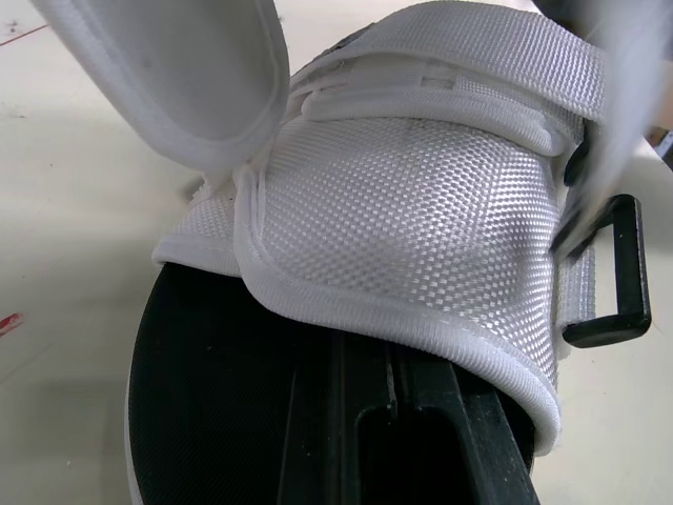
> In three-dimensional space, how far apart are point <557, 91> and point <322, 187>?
Approximately 60 millimetres
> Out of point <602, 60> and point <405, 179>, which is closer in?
Point <405, 179>
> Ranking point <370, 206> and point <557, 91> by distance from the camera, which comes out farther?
Point <557, 91>
